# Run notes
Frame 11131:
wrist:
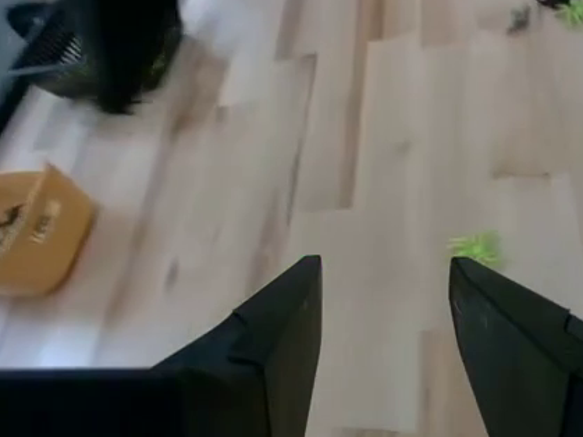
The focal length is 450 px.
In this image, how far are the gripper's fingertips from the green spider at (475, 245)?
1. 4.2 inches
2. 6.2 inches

2

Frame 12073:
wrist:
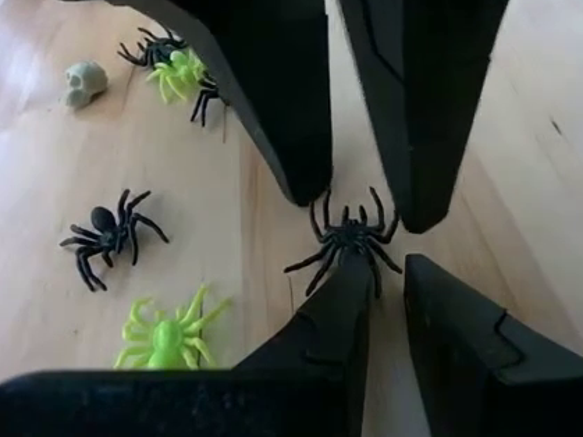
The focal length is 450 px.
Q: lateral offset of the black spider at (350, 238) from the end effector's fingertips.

Left by 0.4 inches.

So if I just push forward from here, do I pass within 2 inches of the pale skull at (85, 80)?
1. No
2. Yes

1

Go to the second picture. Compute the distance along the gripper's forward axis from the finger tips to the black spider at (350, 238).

0.5 inches.

